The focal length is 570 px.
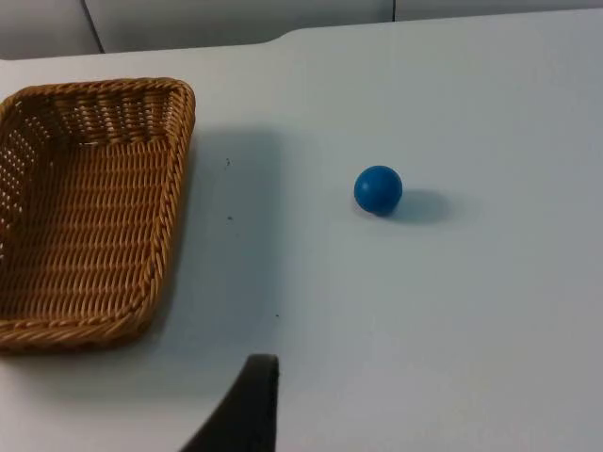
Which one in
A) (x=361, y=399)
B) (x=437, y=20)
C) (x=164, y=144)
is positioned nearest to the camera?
(x=361, y=399)

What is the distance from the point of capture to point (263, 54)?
2.226ft

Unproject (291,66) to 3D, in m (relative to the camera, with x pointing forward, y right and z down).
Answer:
(0.658, -0.010, -0.201)

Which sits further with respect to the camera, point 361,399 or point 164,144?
point 164,144

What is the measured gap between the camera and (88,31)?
29.67 inches

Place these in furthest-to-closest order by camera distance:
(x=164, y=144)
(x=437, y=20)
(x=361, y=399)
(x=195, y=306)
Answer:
(x=437, y=20), (x=164, y=144), (x=195, y=306), (x=361, y=399)

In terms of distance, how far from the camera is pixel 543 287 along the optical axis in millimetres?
443

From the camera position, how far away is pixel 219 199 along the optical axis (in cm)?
53.4

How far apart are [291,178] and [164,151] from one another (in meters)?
0.133

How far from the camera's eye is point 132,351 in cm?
43.8

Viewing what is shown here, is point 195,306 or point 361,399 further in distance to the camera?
point 195,306

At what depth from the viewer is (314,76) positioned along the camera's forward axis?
0.641m

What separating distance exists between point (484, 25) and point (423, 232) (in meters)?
0.325

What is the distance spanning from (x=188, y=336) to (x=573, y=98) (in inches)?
17.37

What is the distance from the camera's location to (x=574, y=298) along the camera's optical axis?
43.4 centimetres

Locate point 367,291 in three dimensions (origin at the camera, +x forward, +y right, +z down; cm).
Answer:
(45.5, 5.4, 3.9)

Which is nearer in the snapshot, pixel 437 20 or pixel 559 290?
pixel 559 290

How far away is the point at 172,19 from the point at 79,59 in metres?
0.129

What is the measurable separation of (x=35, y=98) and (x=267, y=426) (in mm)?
553

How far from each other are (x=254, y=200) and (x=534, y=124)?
280mm

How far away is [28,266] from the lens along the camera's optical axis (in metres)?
0.494

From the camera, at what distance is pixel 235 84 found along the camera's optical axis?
2.117 ft

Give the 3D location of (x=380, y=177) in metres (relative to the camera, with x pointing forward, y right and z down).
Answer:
(0.487, 0.068, -0.055)
